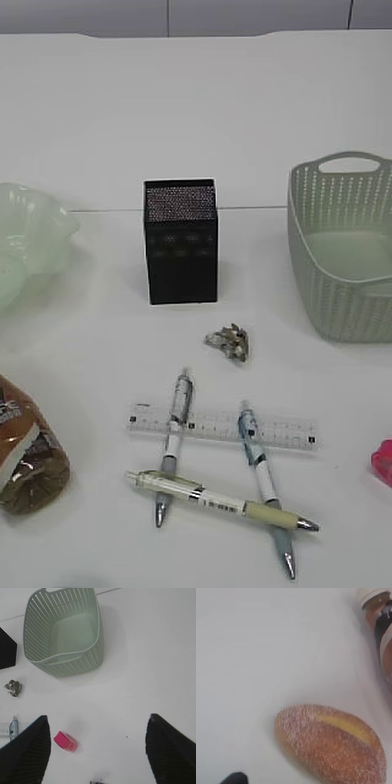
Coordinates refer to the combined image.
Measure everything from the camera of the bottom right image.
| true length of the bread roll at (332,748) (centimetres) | 10.6 |
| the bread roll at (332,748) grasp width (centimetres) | 6.1 |
